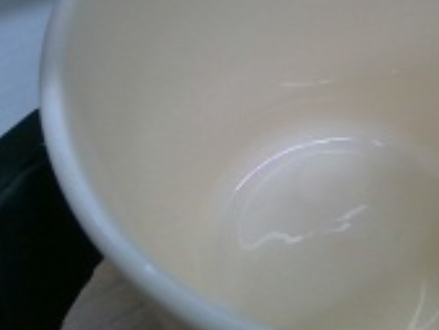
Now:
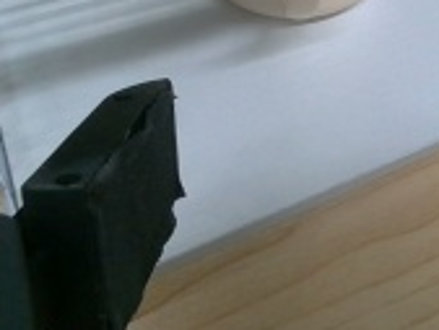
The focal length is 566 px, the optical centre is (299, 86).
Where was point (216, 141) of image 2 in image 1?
hidden
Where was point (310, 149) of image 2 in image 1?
hidden
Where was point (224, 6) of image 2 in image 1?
out of view
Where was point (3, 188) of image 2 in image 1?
out of view
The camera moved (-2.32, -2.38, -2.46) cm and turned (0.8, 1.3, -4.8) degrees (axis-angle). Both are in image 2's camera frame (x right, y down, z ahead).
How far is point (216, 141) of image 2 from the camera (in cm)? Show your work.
In image 1: hidden, so can't triangulate
Estimated depth ≈ 19.7 cm
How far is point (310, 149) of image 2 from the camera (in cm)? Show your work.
In image 1: hidden, so can't triangulate
Estimated depth ≈ 19.8 cm
